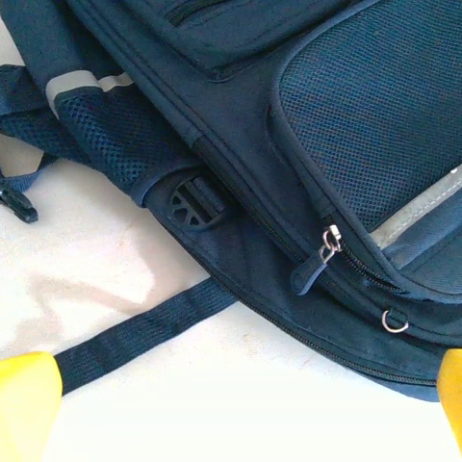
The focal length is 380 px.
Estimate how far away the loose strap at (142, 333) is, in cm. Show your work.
Physical size ~ 2.3 cm
Edges: (134, 316), (150, 348)
Size in the image = sqrt((150 - 134)**2 + (348 - 316)**2) = 36 px
Distance = focal length * physical size / size in the image = 380 * 2.3 / 36 = 24.3 cm
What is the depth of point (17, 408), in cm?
7.9
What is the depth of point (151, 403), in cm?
23.8
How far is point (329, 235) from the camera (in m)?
0.178
